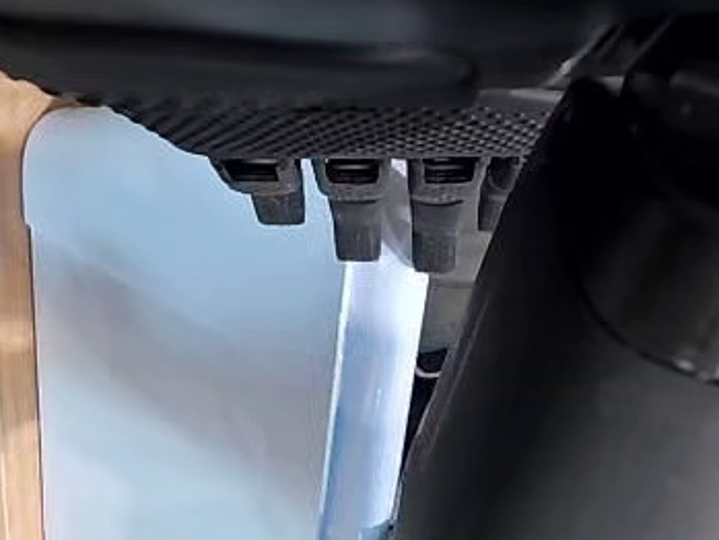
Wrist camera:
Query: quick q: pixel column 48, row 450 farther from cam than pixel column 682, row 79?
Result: yes
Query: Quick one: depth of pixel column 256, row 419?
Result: 12.3 inches
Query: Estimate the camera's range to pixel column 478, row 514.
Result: 2.9 inches
